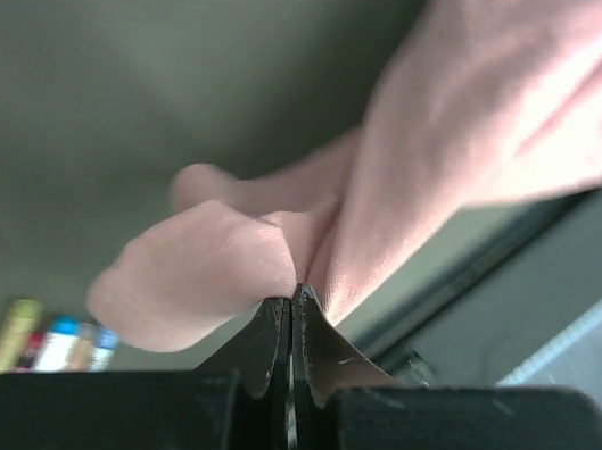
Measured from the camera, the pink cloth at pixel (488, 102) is 19.9 centimetres away.
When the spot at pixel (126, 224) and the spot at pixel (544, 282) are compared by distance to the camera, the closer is the spot at pixel (126, 224).
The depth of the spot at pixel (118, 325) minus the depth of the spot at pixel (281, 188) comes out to -8.8 centimetres.
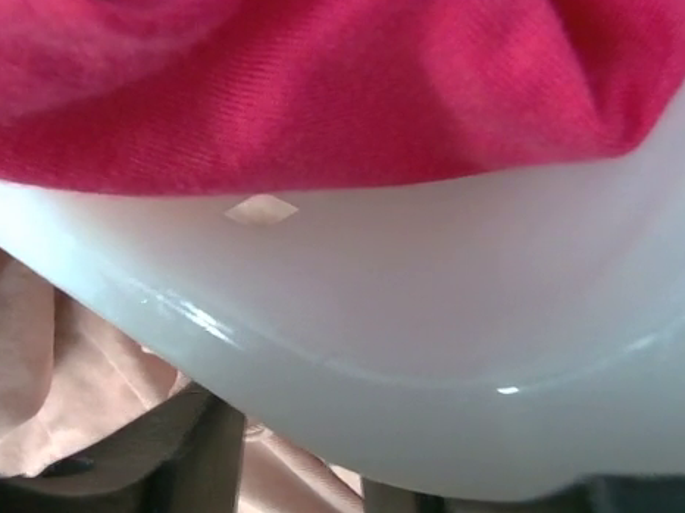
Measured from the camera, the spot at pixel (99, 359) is 24.1 centimetres away.
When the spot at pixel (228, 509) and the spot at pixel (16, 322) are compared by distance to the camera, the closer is the spot at pixel (228, 509).
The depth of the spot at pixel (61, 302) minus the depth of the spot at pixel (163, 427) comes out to 14.1 centimetres.
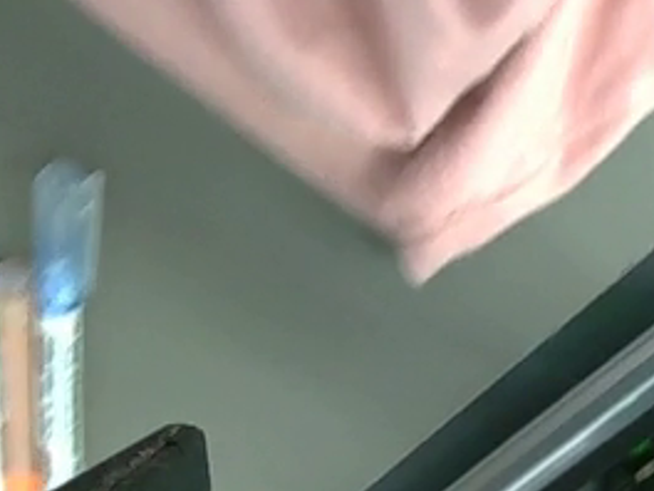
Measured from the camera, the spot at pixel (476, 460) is 34.1 centimetres away.
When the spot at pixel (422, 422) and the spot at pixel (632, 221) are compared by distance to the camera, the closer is the spot at pixel (632, 221).
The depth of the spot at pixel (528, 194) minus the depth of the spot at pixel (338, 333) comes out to -5.2 centimetres.
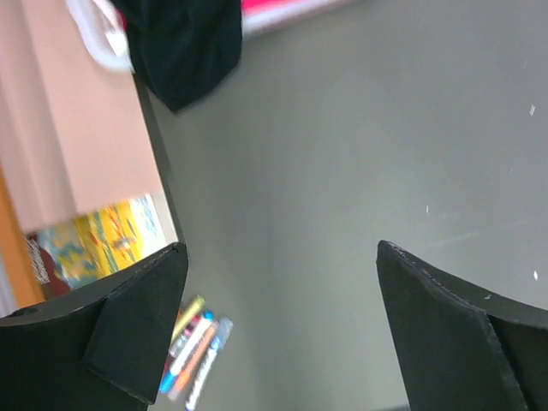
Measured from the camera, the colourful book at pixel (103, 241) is 38.3 centimetres away.
